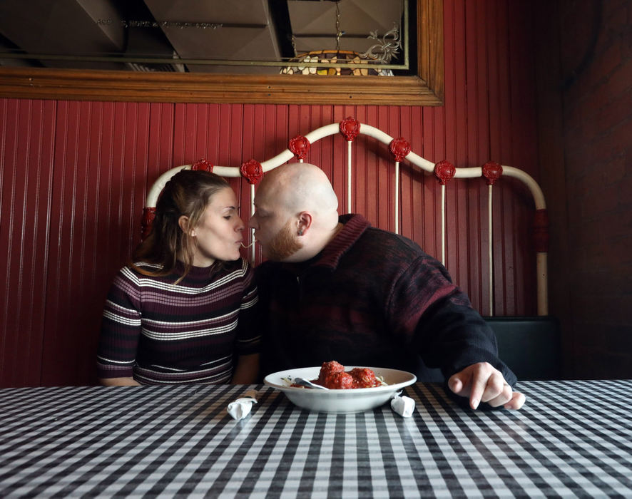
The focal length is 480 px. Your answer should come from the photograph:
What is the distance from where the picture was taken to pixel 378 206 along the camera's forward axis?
1.92 m

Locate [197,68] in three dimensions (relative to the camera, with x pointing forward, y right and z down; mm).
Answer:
(1943, -474, -726)

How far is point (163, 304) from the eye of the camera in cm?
145

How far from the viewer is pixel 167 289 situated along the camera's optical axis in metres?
1.46

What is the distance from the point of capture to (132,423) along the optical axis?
73 centimetres

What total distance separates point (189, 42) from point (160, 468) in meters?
1.78

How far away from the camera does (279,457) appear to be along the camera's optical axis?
58 centimetres

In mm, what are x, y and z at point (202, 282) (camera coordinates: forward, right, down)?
(1523, -358, 104)

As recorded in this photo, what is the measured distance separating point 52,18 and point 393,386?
78.6 inches

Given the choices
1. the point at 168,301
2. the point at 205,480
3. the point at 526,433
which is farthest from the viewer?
the point at 168,301

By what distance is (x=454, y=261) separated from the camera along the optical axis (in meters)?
1.90

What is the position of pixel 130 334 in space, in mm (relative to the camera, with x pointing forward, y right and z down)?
(1396, -536, 246)

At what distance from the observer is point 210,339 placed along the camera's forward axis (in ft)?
4.86

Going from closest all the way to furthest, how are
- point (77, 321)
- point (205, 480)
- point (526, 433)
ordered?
point (205, 480) < point (526, 433) < point (77, 321)

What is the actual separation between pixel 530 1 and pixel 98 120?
72.2 inches

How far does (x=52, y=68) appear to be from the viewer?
194 cm

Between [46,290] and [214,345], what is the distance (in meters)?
0.83

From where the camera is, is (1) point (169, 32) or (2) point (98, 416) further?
(1) point (169, 32)

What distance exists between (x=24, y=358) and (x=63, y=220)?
0.54 meters

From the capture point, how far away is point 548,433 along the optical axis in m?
0.67

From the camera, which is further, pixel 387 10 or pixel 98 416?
pixel 387 10

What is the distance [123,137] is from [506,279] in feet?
5.31
